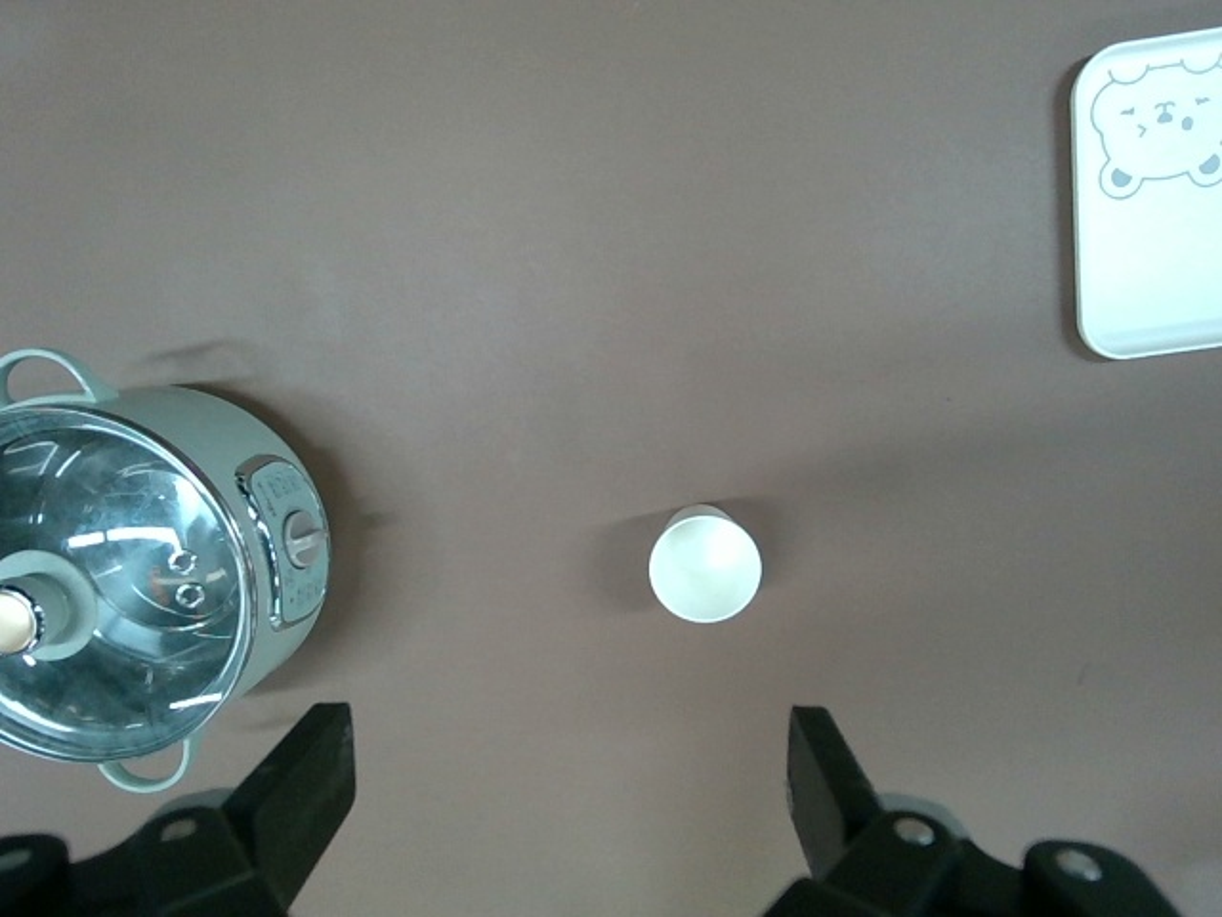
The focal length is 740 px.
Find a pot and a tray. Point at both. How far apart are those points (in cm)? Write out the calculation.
Pot: at (167, 545), depth: about 53.7 cm
Tray: at (1148, 96), depth: about 52.6 cm
Difference across the image: about 78.0 cm
Depth difference = 53.7 - 52.6 = 1.1 cm
Total distance = sqrt(difference across the image^2 + depth difference^2) = sqrt(78.0^2 + 1.1^2) = 78.0 cm
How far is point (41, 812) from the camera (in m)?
0.656
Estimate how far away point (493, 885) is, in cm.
65.2
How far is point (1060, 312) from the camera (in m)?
0.556
